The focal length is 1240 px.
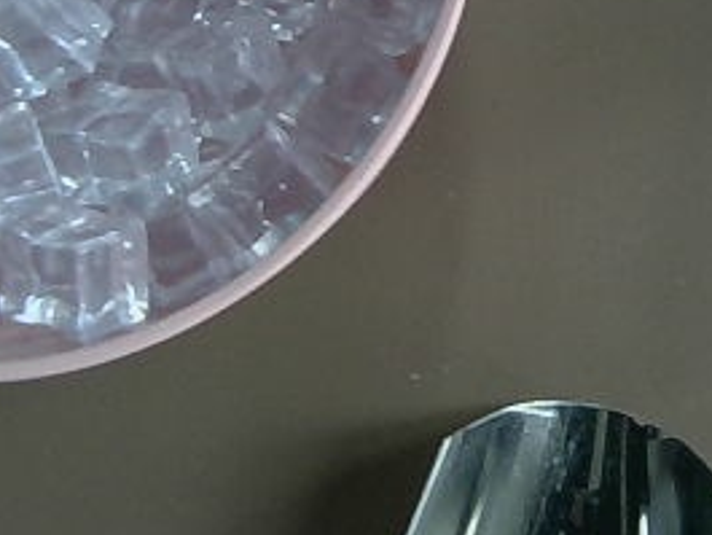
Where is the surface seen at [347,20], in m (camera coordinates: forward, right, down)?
(0.277, -0.002, -0.056)

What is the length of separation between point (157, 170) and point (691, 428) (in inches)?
5.74

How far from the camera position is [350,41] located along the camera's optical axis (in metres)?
0.274

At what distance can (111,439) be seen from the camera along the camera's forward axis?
1.120 ft

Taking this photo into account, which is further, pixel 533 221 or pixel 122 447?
pixel 122 447

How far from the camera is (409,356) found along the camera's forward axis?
0.325 m

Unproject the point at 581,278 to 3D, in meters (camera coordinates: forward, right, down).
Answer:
(0.316, 0.058, 0.003)

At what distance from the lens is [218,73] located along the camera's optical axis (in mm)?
278

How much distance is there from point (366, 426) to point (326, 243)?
1.91 inches

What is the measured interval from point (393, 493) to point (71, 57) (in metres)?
0.134

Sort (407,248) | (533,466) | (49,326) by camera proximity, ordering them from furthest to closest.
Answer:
(407,248), (533,466), (49,326)

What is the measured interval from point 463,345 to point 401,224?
35mm

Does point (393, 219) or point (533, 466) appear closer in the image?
point (533, 466)

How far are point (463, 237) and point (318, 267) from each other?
0.039m

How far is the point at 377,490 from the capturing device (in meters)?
0.325

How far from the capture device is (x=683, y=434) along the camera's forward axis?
1.017ft

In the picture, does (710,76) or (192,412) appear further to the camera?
(192,412)

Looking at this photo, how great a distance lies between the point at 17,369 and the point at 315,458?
105 mm

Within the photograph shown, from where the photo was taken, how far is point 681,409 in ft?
1.018

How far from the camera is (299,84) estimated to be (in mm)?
272

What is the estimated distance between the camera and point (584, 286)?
1.037 ft

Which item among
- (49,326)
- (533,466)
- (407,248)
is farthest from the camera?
(407,248)

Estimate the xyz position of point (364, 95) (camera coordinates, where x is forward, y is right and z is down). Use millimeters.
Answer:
(265, 2, -37)
